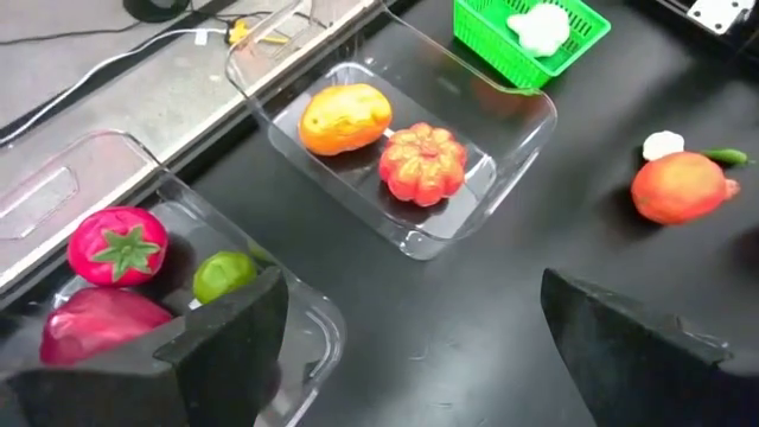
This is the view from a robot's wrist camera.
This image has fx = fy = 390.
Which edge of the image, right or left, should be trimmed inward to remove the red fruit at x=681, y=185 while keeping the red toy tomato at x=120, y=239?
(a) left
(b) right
b
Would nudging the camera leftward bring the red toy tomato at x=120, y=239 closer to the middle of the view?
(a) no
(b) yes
b
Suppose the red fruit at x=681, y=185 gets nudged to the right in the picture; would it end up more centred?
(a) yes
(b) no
b
